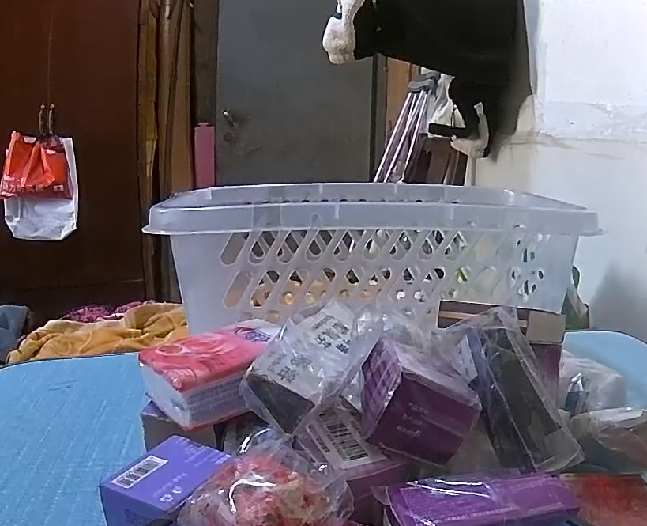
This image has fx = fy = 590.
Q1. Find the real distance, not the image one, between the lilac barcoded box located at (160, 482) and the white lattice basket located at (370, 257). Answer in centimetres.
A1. 18.3

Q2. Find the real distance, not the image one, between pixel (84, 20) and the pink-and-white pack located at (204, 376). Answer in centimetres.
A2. 246.2

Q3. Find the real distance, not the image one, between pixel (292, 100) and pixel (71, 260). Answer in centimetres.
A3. 125.0

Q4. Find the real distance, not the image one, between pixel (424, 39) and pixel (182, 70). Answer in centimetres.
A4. 164.0

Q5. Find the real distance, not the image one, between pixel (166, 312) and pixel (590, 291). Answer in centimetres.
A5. 97.1

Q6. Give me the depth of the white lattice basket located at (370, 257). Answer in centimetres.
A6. 34.1

